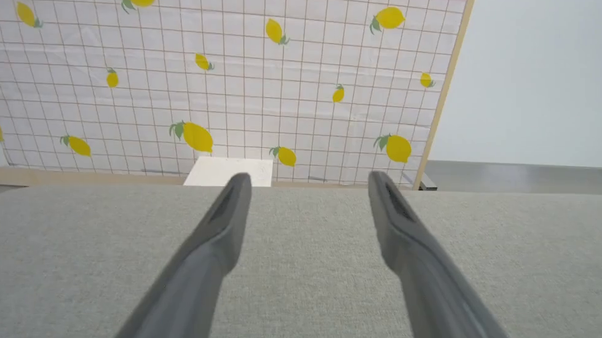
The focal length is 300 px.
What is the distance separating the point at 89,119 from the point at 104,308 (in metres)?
0.792

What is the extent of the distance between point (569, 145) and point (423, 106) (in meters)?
0.790

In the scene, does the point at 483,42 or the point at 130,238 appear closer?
the point at 130,238

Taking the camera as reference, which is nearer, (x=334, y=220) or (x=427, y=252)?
(x=427, y=252)

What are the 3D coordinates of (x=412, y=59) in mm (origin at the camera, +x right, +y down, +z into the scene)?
(295, -292, 793)

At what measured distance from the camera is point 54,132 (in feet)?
2.756

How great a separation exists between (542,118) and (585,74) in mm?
199

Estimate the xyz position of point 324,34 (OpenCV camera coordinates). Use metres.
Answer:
(0.060, -0.342, 0.750)

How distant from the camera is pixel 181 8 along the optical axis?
700 mm

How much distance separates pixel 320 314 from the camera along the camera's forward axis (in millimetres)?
230

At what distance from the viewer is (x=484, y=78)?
1.016 metres

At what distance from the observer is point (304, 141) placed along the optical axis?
89.2 centimetres

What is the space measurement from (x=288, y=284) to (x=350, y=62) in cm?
67.1

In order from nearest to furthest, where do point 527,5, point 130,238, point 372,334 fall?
point 372,334
point 130,238
point 527,5

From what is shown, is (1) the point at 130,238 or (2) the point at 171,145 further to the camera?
(2) the point at 171,145

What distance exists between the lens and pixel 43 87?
772mm

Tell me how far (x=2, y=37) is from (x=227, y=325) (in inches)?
37.61

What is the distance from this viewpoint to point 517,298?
0.838 ft

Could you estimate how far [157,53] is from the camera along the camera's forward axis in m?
0.748

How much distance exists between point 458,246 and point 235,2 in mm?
696

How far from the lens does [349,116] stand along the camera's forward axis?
2.825 ft

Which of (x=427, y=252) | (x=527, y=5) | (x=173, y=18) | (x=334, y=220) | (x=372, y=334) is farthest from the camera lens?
(x=527, y=5)

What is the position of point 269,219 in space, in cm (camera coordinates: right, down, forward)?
(-3.5, 5.6, 33.5)
